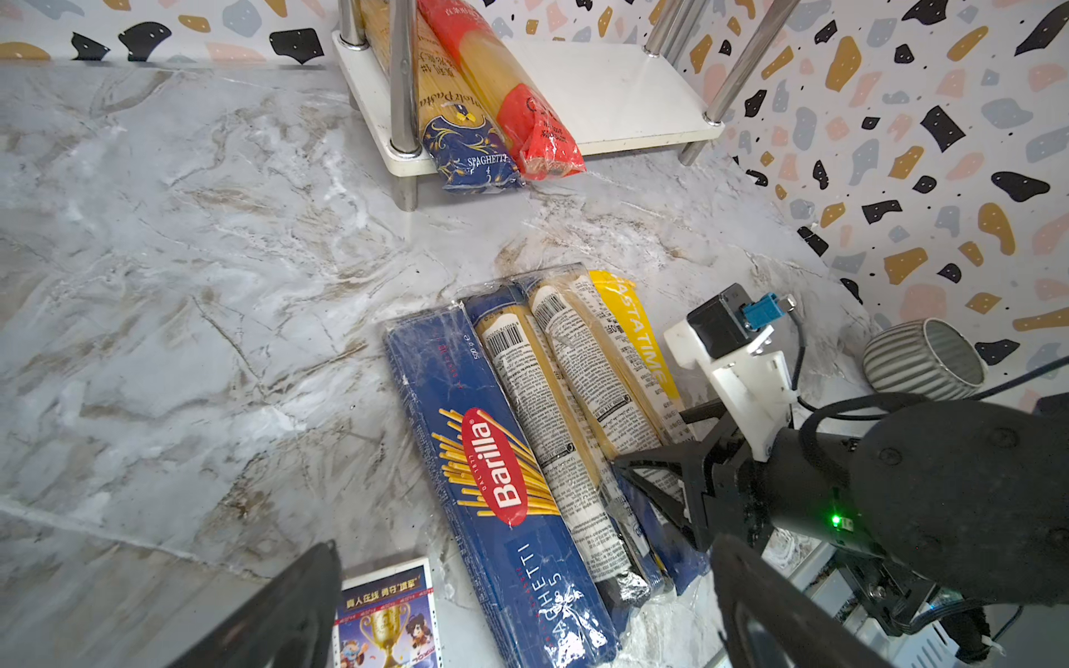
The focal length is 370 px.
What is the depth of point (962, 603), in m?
0.353
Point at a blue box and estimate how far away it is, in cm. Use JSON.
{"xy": [547, 618], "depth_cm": 23.8}
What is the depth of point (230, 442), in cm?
26.6
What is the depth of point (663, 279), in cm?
46.5
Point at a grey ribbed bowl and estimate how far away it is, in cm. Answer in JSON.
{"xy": [918, 358], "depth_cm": 42.7}
